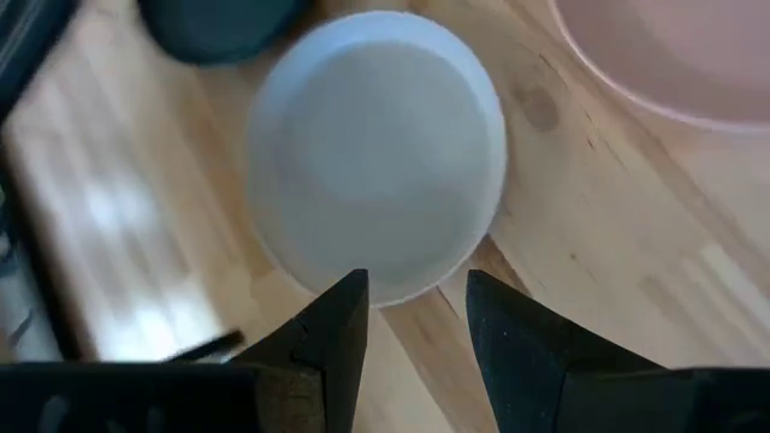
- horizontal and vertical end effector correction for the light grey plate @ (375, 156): 1.9 centimeters left, then 0.5 centimeters up.
